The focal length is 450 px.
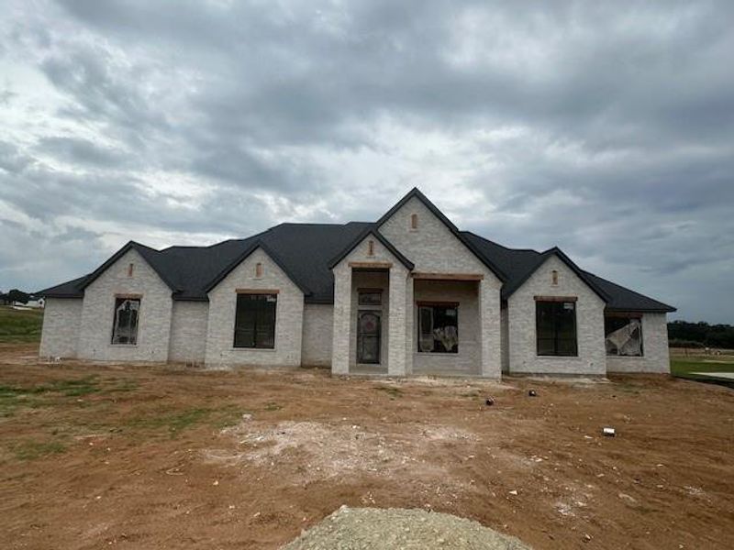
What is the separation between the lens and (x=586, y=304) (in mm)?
20062

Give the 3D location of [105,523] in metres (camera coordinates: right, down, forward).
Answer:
(-3.08, 2.94, 5.25)

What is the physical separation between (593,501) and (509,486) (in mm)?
1109

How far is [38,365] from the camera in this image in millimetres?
19312

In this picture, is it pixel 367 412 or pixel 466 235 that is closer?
pixel 367 412

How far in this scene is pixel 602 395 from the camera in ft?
51.1

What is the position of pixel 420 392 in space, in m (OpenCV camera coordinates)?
(1.80, 3.95, 14.91)

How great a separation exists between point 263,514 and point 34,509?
116 inches

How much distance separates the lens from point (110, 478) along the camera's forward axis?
664 centimetres

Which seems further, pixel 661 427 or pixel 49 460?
pixel 661 427

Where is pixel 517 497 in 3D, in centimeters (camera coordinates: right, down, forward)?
(209, 310, 621)

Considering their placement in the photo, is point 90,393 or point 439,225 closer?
point 90,393

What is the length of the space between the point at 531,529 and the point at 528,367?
50.9 feet

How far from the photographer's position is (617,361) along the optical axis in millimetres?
21516

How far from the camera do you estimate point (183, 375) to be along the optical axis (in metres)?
18.0

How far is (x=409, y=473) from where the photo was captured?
6.81m

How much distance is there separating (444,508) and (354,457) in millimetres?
2278

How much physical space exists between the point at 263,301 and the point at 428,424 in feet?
40.0

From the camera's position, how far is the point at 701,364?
3177 centimetres

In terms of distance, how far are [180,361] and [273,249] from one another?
288 inches

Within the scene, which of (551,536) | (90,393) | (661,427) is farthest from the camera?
(90,393)

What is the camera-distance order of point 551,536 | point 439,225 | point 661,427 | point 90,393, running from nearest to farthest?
1. point 551,536
2. point 661,427
3. point 90,393
4. point 439,225

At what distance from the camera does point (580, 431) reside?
1016 cm
